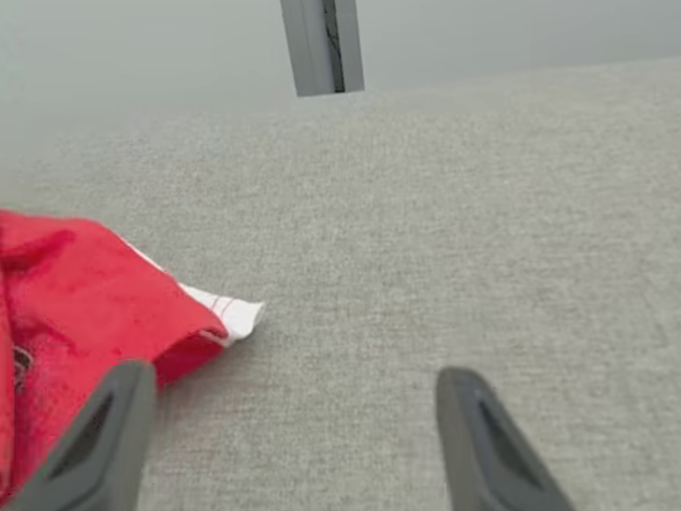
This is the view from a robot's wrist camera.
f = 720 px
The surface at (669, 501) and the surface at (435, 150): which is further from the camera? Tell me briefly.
The surface at (435, 150) is more distant.
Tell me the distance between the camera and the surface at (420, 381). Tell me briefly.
It's about 18.7 cm away.
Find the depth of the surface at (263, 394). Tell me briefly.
That's 18.9 cm.
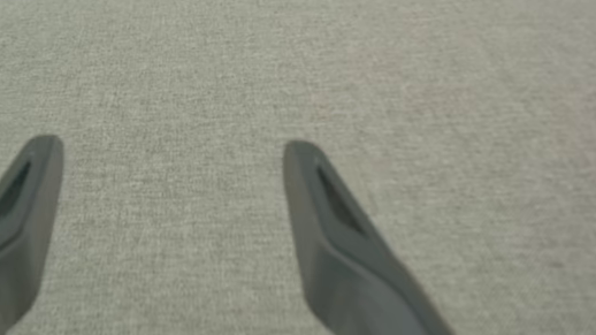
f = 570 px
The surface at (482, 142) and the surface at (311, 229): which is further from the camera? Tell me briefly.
The surface at (482, 142) is more distant.
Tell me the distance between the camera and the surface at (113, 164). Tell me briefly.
It's about 19.0 cm away.
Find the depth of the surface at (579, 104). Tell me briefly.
That's 22.3 cm.
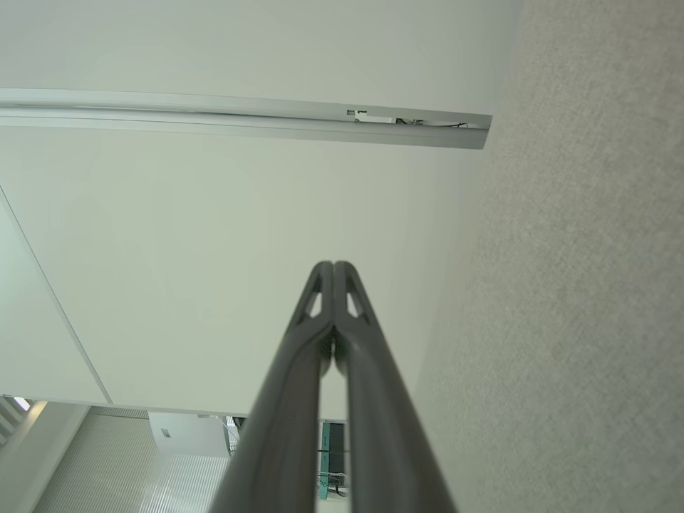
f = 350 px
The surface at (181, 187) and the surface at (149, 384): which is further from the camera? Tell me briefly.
The surface at (149, 384) is more distant.
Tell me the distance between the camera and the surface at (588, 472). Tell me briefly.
It's about 17.9 cm away.
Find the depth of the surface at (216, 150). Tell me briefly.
That's 67.9 cm.
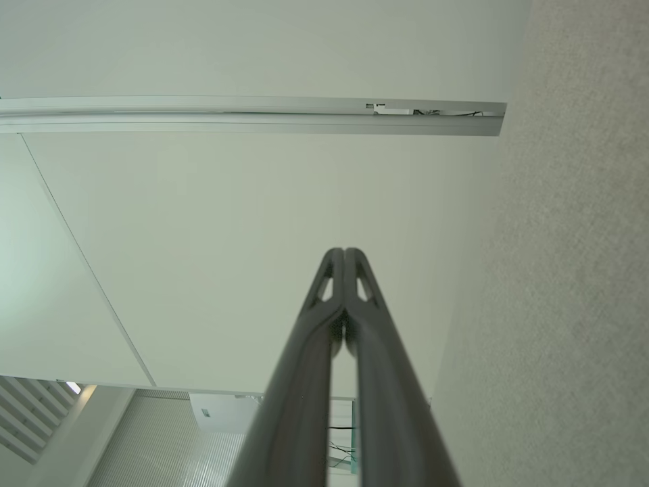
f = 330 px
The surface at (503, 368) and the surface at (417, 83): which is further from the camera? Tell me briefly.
The surface at (417, 83) is more distant.
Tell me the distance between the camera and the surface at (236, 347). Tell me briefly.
It's about 108.1 cm away.
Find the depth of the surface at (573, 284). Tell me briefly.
That's 19.8 cm.
